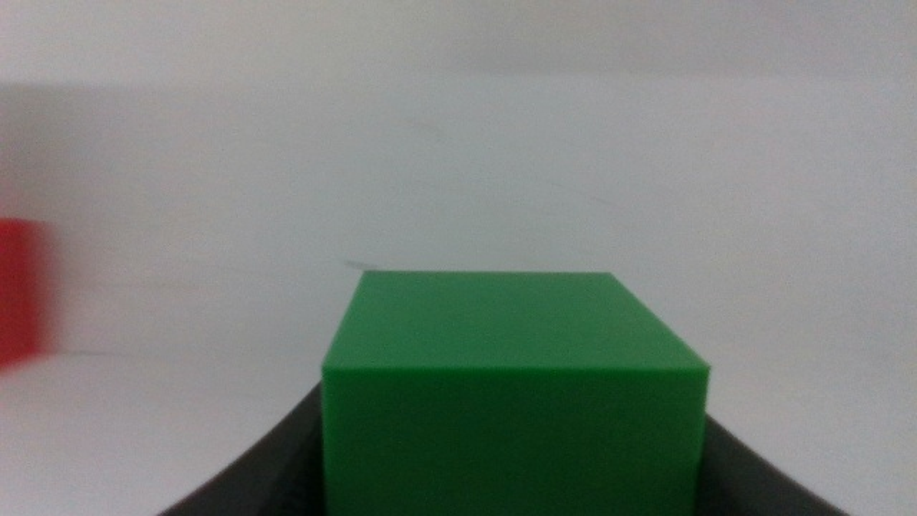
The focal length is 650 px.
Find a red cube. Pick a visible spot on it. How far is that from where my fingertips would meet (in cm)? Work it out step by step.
Where the fingertips would meet: pixel (494, 429), depth ≈ 11.9 cm
Red cube: pixel (22, 293), depth ≈ 24.8 cm
Forward = object depth − fingertip depth = 24.8 − 11.9 = 12.9 cm
Right of the fingertips ≈ -17.3 cm
Down from the fingertips ≈ -1.8 cm
Straight-line distance = √(forward² + right² + down²) = √(12.9² + (-17.3)² + (-1.8)²) = 21.7 cm
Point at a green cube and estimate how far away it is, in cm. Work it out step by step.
Pixel: (517, 380)
Edge pixels: (323, 393), (707, 393)
Apparent size = 707 − 323 = 384 px
Physical size ≈ 6.2 cm
Distance from the camera = focal length × physical size ÷ apparent size = 650 × 6.2 ÷ 384 = 10.5 cm
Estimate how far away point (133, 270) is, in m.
0.256
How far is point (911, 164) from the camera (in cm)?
26.9
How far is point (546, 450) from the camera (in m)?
0.102
